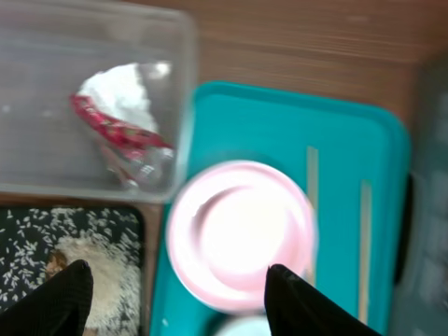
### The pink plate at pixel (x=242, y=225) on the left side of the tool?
no

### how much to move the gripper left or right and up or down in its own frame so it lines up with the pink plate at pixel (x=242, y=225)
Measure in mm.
right: 79 / down: 161

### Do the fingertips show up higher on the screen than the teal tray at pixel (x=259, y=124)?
no

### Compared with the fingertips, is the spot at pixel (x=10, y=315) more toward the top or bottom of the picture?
bottom

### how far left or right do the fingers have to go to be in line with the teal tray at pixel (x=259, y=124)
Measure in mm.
right: 104

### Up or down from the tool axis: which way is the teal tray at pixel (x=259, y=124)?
down

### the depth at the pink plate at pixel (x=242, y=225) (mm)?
384

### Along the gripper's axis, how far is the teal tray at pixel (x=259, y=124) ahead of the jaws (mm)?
314

